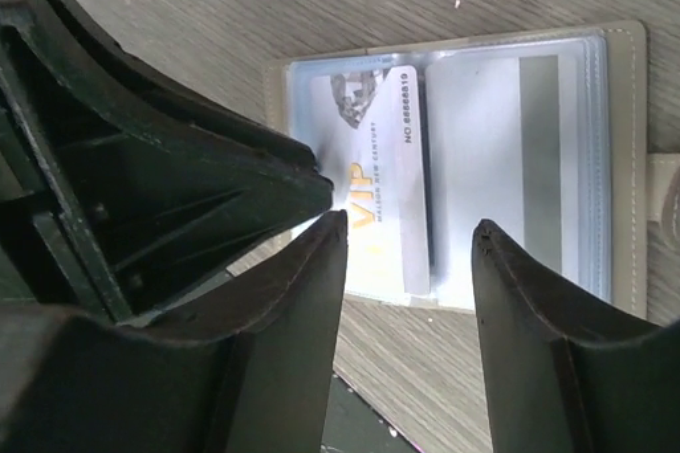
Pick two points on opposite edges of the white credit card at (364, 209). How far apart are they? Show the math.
Physical size ≈ 8.8 cm
Opposite edges: (356, 73), (369, 295)
Apparent size = √((369 − 356)² + (295 − 73)²) = 222 px
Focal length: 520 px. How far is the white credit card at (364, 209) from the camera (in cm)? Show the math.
Depth = focal length × physical size ÷ apparent size = 520 × 8.8 ÷ 222 = 20.6 cm
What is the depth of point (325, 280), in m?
0.12
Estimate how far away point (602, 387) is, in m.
0.05
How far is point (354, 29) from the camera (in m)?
0.21
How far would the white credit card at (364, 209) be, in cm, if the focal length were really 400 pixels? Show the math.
Depth = focal length × physical size ÷ apparent size = 400 × 8.8 ÷ 222 = 15.9 cm
